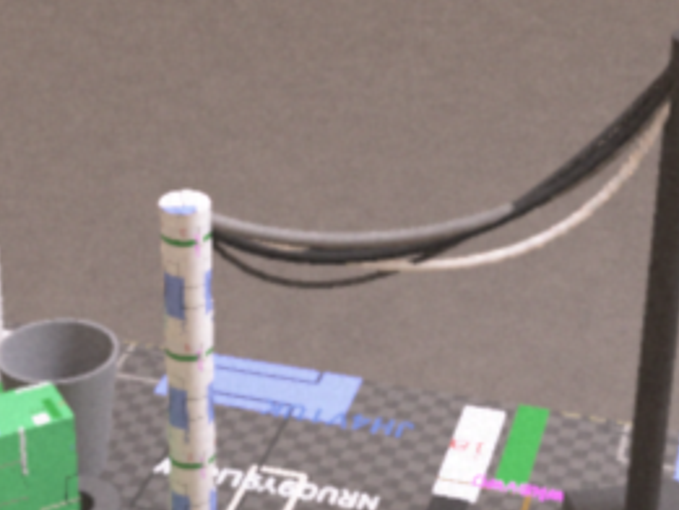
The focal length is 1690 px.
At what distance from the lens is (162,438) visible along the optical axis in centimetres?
119.0

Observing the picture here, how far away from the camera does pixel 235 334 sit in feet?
9.191

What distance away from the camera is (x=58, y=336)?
1156 millimetres

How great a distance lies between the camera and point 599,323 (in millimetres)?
2845

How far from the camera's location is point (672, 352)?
102.6cm

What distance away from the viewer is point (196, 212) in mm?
915

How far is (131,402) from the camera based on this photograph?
123.0 centimetres
